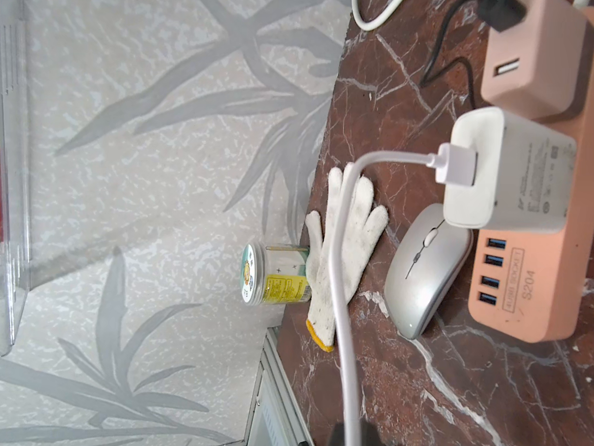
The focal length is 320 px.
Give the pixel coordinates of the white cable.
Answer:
[340,284]

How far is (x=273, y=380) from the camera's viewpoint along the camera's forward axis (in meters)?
0.574

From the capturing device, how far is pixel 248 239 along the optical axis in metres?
0.554

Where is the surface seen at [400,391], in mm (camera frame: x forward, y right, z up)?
(279, 96, -146)

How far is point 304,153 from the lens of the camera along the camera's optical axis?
0.528 m

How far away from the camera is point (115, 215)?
1.592ft

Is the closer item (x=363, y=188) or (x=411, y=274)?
(x=411, y=274)

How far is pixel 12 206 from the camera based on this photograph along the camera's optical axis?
424 mm

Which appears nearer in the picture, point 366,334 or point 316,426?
point 366,334

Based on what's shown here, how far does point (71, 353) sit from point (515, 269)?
2.001 ft

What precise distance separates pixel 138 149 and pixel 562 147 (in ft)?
1.515

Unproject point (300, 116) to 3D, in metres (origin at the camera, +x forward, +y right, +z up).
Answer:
(0.505, 0.011, 0.147)

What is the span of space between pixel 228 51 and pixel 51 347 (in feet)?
1.524

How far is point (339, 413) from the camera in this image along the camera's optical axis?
371 mm

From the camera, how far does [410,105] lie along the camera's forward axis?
0.303m

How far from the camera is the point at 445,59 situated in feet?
0.879

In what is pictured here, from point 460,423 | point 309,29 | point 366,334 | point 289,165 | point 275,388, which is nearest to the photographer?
point 460,423

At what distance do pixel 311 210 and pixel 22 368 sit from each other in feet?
1.519
